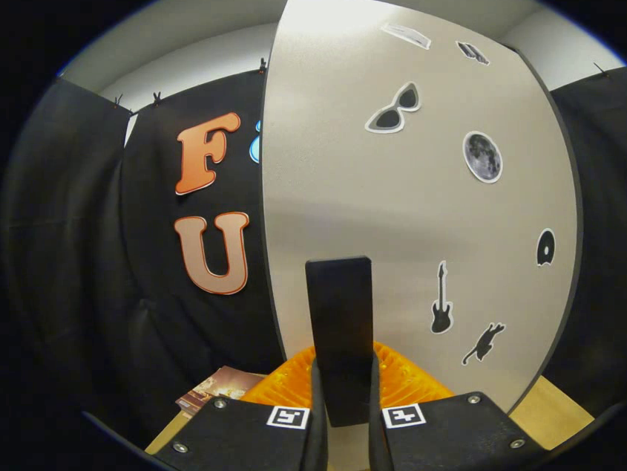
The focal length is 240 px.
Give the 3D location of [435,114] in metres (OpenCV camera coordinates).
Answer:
(0.091, -0.111, 0.151)

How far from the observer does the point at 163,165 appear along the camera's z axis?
2.497 feet

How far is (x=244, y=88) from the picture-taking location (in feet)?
2.448

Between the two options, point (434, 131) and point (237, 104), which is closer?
point (434, 131)

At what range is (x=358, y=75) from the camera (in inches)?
5.87

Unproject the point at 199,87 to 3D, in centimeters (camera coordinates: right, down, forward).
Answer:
(-52.9, -73.5, 78.3)

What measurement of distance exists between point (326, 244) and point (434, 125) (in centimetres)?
13.2

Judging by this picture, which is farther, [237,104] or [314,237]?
[237,104]

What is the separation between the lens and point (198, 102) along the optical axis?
0.772 metres

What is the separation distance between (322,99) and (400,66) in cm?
8.2

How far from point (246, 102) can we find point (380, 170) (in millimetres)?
823

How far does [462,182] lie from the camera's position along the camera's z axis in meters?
0.154

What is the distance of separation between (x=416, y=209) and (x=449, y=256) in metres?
0.048

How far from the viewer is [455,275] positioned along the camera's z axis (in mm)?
157

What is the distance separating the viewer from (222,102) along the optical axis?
2.470 ft

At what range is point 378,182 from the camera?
0.154m

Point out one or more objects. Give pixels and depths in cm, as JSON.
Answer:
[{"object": "shoe cabinet door", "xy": [415, 211], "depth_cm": 15.5}, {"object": "brown printed booklet", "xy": [219, 388], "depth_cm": 15.7}]
